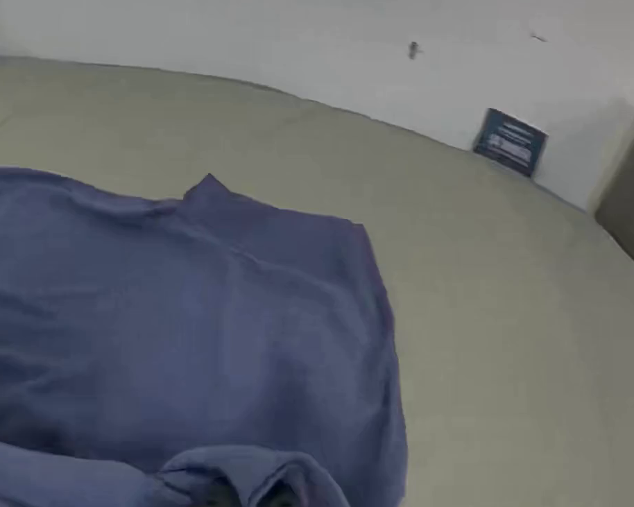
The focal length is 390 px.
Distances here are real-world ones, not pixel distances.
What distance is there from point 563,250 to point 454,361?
41.1cm

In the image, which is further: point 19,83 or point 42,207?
point 19,83

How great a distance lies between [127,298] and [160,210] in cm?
11.0

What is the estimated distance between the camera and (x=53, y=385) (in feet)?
0.645

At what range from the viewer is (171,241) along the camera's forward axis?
32.6 cm

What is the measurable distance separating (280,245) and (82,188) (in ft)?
0.696

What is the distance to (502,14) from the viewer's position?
0.766 metres

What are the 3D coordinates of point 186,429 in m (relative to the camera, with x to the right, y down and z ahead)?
(-0.074, 0.103, 0.205)

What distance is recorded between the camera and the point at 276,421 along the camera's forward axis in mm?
232

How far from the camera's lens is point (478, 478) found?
0.242 meters

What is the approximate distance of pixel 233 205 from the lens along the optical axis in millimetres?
380

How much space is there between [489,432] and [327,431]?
140 mm

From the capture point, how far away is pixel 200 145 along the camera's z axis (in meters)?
0.528

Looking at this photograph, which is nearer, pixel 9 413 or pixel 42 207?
pixel 9 413

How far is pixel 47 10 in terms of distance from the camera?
82.2cm

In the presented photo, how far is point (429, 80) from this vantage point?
2.900 feet

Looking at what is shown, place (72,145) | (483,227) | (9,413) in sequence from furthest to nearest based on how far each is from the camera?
(483,227)
(72,145)
(9,413)

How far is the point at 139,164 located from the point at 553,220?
2.364 ft

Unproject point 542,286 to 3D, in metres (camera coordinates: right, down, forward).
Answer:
(0.301, 0.033, 0.474)

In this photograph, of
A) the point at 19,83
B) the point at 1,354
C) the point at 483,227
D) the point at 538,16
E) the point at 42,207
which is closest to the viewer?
the point at 1,354

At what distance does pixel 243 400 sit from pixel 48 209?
0.883ft

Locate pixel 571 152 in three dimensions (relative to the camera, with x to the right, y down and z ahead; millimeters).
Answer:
(679, -283, 909)
